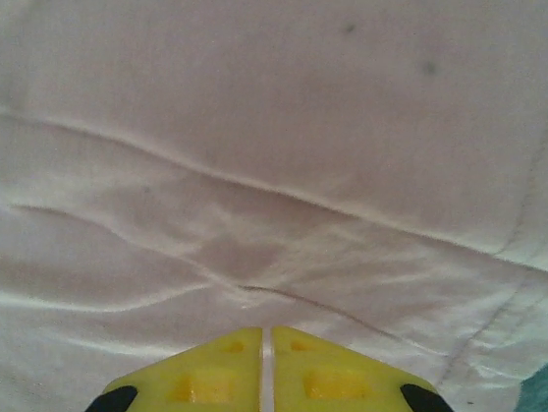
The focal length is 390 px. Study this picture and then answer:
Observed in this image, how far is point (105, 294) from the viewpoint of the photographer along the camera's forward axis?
11.2cm

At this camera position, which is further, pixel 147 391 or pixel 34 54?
pixel 34 54

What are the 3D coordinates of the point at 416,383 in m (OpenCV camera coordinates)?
(0.024, 0.030, 0.065)

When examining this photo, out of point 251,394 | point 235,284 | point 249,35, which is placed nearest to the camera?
point 251,394

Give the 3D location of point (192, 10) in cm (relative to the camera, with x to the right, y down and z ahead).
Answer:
(-1.8, -4.4, 8.4)

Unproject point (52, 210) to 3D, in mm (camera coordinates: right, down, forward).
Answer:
(-60, 1, 102)

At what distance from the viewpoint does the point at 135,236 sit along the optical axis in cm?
10.5

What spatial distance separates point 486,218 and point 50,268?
0.122m

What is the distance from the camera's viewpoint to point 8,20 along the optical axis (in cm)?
8.5

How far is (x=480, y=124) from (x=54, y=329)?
0.134 metres

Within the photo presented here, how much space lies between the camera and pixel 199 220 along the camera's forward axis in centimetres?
10.3

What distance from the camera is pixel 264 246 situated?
10.6 centimetres

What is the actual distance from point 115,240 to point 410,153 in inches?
3.21

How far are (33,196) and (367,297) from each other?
9.7 centimetres

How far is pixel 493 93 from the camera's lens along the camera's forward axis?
91mm

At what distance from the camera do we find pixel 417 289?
0.365ft

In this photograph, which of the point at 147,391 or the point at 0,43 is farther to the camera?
the point at 0,43

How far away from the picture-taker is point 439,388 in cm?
12.5

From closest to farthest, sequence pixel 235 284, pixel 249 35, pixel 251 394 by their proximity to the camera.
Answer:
1. pixel 251 394
2. pixel 249 35
3. pixel 235 284

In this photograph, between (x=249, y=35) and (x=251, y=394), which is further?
(x=249, y=35)

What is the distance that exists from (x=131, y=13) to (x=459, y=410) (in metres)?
0.151

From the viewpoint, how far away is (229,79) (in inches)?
3.54

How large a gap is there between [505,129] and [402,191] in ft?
0.093
